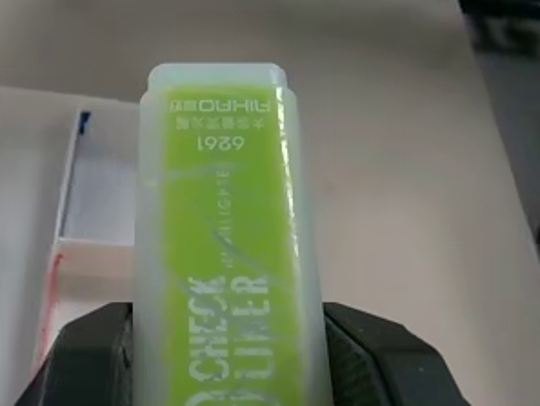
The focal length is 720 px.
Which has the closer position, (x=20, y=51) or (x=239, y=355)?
(x=239, y=355)

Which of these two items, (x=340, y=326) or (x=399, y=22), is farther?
(x=399, y=22)

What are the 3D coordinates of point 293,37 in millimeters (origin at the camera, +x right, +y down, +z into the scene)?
(8, -67, 301)

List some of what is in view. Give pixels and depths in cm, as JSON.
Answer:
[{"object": "light-green highlighter", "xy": [231, 383], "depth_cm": 8.2}]

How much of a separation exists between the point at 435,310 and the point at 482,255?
33mm

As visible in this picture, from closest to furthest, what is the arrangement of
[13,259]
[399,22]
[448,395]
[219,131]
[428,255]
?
1. [448,395]
2. [219,131]
3. [13,259]
4. [428,255]
5. [399,22]

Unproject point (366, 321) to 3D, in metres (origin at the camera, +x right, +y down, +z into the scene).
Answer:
(0.012, 0.015, 0.089)

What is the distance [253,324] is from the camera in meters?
0.086

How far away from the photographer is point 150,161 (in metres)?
0.102

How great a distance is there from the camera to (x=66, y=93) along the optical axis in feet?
0.810

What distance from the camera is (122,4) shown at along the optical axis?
0.289 meters

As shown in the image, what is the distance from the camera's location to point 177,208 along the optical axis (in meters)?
0.096

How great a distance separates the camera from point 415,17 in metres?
0.333

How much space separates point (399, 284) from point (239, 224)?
0.145m

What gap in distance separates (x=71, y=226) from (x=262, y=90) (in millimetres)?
113

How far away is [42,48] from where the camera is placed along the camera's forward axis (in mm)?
260

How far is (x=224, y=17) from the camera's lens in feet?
0.979

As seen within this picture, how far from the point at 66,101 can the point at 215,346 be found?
16.2 cm
